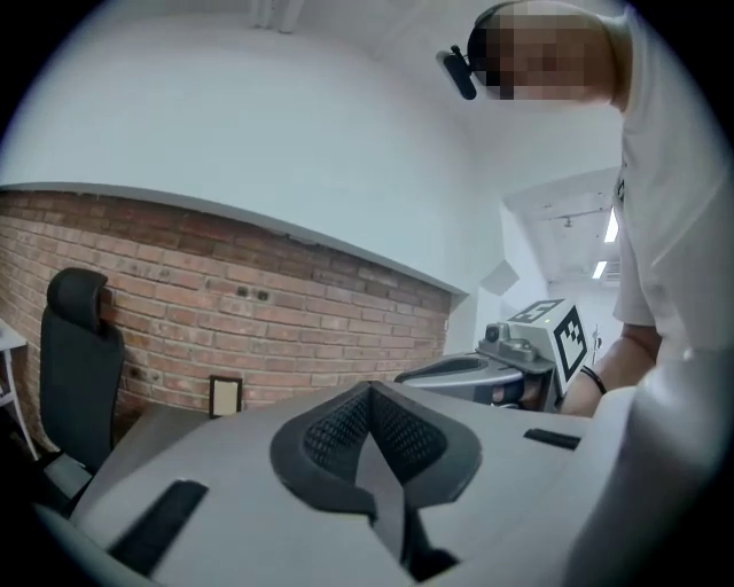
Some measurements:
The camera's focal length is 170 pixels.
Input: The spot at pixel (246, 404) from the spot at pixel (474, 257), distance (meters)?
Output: 1.394 metres
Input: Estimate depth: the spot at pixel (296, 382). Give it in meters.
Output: 0.594 metres
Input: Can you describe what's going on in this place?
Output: A person in a white T-shirt, with a device strapped to their head, stands at the right of a bright indoor room. Near their hand is a gripper-like device with a cube covered in black-and-white markers. A high-backed chair and a small framed item can be seen on the left, in front of the far wall.
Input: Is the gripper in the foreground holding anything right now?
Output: No, nothing can be seen held between its dark textured fingers.
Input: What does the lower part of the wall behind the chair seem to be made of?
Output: Reddish-brown bricks
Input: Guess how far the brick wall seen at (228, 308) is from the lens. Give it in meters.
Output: 0.493 metres
